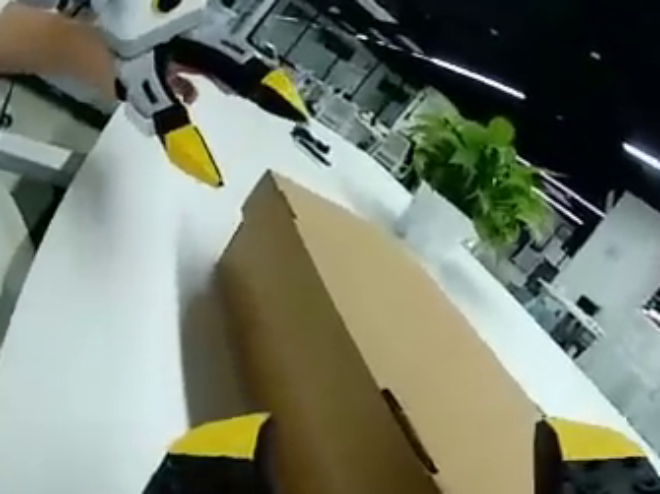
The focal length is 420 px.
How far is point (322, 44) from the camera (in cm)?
506.9
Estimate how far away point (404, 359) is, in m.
0.190
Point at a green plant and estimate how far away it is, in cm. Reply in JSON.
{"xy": [465, 158], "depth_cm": 79.3}
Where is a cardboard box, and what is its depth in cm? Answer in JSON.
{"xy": [404, 426], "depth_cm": 14.1}
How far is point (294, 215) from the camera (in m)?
0.259
